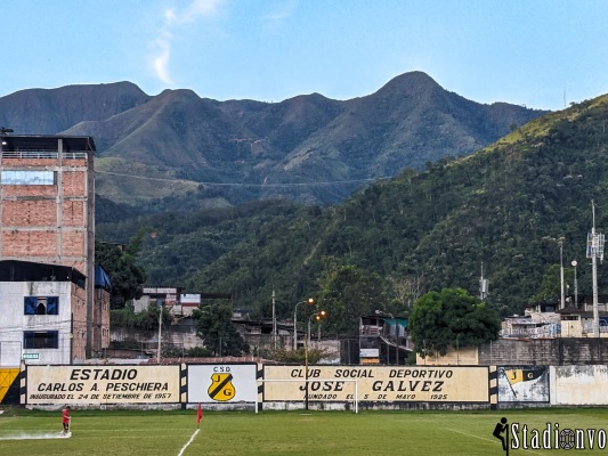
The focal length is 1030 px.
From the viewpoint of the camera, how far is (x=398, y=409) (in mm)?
61230

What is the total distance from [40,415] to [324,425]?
2098 cm

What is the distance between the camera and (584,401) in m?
61.6

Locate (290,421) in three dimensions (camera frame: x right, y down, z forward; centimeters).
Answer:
(-66, 932, 4951)

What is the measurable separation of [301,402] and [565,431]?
24.5m

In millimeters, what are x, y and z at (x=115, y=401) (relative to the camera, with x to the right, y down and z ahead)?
(-11149, 10306, 60952)

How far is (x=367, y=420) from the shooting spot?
166 feet

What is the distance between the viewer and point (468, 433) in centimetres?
4019

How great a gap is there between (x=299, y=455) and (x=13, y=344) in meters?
54.3

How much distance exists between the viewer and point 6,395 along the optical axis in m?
61.2

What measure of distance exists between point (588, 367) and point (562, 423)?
16.6 m

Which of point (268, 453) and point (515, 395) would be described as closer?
point (268, 453)

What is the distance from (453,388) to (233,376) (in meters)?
13.2

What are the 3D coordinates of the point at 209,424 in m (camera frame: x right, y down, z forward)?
(-4.27, 8.87, 46.32)

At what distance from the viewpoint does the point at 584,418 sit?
5109 centimetres

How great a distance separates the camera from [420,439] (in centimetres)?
3681

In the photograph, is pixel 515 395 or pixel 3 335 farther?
pixel 3 335

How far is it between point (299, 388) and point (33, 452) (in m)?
29.7

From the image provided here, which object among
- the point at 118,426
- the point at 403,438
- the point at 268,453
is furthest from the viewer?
the point at 118,426

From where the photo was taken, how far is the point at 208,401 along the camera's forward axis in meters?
60.6

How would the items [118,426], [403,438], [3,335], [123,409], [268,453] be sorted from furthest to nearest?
[3,335] → [123,409] → [118,426] → [403,438] → [268,453]

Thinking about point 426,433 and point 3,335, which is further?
point 3,335

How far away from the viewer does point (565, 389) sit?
61.8 metres
